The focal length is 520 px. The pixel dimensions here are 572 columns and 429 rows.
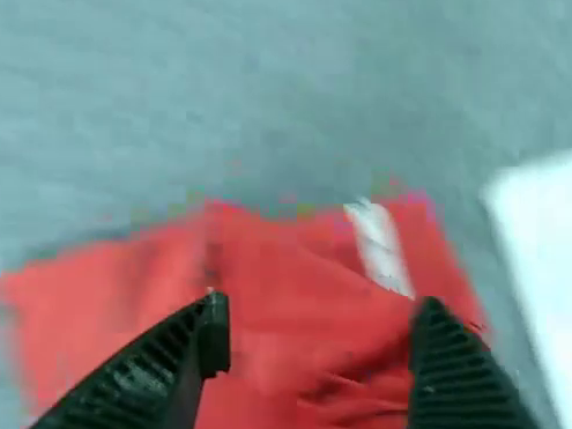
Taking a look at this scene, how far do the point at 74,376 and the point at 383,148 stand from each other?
0.513 ft

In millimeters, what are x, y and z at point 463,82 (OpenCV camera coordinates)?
(80, -59, 245)

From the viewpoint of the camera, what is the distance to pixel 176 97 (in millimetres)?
212

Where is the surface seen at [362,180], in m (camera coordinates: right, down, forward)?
(0.033, -0.014, 0.230)

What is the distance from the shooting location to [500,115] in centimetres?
24.9

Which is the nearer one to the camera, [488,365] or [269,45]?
[488,365]

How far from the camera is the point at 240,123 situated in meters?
0.218

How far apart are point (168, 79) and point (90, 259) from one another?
0.257 ft

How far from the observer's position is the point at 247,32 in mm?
221

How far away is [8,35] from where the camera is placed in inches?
7.74

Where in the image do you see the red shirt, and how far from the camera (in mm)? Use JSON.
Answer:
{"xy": [283, 280], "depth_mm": 199}

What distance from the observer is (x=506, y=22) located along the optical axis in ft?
0.828

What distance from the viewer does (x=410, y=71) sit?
23.9cm

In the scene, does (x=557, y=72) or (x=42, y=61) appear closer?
(x=42, y=61)

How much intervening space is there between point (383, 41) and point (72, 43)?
0.430ft

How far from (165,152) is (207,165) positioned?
18 mm

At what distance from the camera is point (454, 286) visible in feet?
0.760
